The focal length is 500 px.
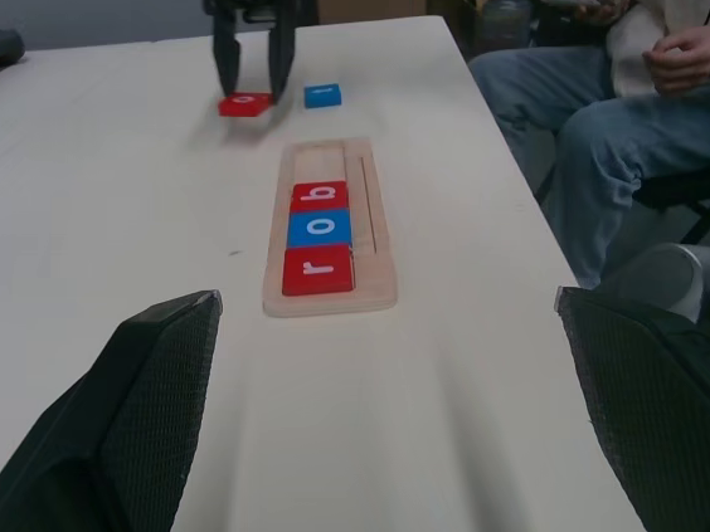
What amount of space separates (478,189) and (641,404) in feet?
0.77

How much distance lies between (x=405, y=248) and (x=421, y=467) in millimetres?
121

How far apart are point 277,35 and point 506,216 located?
0.710ft

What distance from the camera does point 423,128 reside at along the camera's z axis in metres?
0.37

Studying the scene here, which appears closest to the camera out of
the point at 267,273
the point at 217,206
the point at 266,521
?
the point at 266,521

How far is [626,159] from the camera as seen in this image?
86.0 cm

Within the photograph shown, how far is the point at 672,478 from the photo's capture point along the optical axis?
69 mm

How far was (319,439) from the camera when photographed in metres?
0.17

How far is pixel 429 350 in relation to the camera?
0.663 feet

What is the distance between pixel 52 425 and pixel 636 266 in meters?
0.47

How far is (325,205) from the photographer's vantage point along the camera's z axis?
0.924 ft

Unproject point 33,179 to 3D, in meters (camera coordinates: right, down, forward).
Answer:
(-0.235, -0.064, 0.354)

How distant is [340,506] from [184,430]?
9.0 centimetres

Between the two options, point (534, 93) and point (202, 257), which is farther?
point (534, 93)

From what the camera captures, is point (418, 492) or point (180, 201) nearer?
point (418, 492)

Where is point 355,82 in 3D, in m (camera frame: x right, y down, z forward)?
(0.001, -0.174, 0.464)

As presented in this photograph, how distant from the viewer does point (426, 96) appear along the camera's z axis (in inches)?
16.75

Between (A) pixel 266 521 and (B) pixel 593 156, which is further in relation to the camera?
(B) pixel 593 156

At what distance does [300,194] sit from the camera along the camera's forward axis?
0.961 ft

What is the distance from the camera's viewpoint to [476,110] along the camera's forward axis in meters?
0.39

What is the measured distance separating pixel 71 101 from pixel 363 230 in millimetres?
392

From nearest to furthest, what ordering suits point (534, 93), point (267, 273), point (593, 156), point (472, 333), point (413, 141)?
point (472, 333)
point (267, 273)
point (413, 141)
point (593, 156)
point (534, 93)

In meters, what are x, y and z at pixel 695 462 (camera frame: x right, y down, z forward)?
(0.045, 0.026, 0.065)
